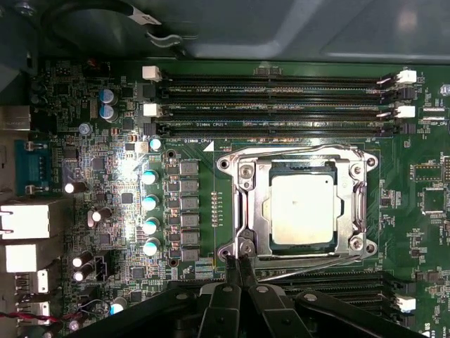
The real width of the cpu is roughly 4.0cm.
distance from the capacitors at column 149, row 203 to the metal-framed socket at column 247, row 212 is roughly 5.9cm
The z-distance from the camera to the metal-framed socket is 17.1cm.
